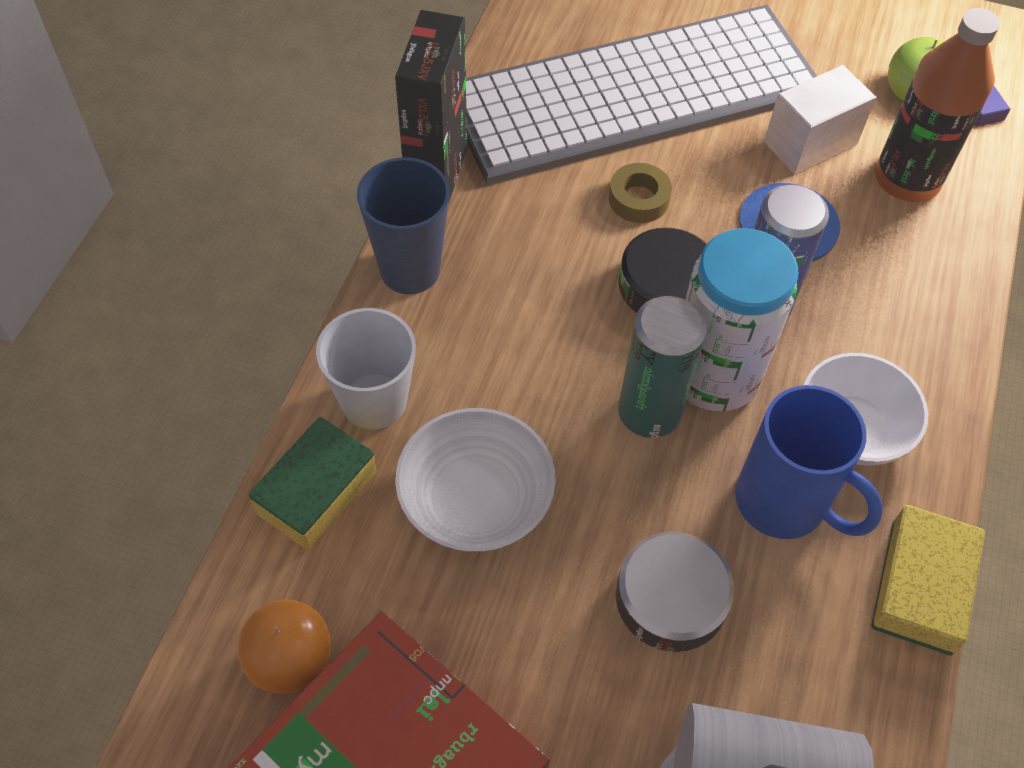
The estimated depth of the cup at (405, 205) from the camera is 101 centimeters.
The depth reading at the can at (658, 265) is 100 centimeters.
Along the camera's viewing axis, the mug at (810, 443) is 91 centimeters out.
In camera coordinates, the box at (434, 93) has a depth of 95 centimeters.
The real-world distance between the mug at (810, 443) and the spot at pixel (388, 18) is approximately 189 centimeters.
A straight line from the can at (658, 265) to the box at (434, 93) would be 24 centimeters long.
